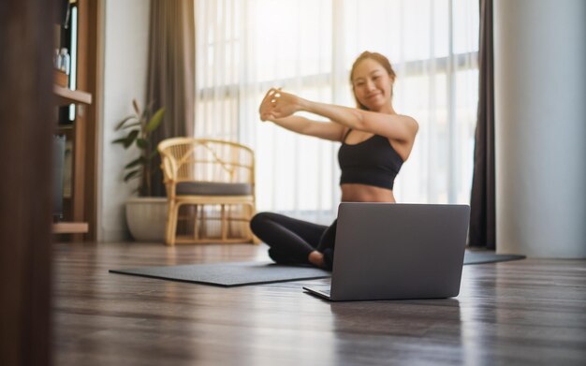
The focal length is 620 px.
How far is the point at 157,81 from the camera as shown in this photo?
5.33 metres

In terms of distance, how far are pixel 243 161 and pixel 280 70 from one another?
2.56ft

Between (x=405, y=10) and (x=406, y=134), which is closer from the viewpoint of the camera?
(x=406, y=134)

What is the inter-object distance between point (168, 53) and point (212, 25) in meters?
0.46

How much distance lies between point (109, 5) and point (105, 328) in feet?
14.8

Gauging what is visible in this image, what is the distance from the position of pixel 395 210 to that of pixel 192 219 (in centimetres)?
386

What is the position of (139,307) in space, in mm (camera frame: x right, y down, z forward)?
(-319, 259, 1283)

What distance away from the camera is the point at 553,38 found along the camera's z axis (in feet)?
10.4

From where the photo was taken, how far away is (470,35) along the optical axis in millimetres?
4074

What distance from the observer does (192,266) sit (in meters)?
2.34

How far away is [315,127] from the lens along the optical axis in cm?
236

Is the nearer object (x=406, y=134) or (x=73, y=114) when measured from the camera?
(x=406, y=134)

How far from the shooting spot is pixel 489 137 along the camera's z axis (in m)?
3.87

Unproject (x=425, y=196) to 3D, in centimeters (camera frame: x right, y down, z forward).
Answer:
(90, 9, 421)

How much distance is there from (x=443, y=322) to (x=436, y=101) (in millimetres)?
3267

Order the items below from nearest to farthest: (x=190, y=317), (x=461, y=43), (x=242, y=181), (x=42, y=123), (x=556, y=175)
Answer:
(x=42, y=123) → (x=190, y=317) → (x=556, y=175) → (x=461, y=43) → (x=242, y=181)

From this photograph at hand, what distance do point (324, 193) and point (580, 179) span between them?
76.4 inches

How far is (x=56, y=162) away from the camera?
346cm

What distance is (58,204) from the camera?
352cm

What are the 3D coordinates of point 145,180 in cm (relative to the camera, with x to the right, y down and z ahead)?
(-123, -2, 513)

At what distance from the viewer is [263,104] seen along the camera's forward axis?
1807 millimetres

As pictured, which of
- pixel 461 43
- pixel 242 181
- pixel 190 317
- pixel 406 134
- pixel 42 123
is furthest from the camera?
pixel 242 181
